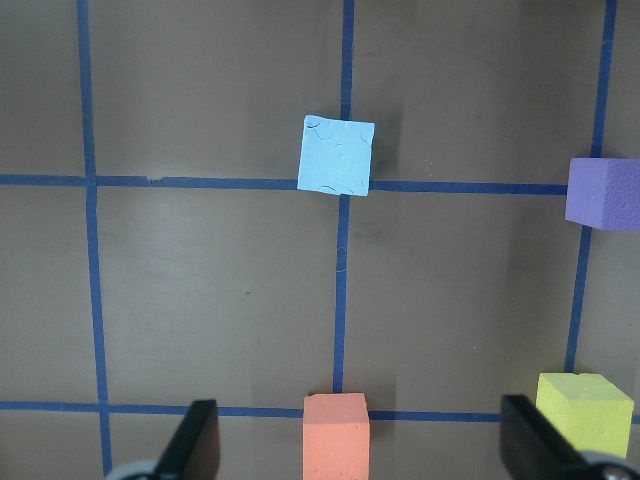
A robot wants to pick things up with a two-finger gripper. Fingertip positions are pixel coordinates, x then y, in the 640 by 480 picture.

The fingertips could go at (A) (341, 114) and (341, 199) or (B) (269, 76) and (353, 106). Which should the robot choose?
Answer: A

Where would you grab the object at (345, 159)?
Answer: [[290, 151], [379, 161]]

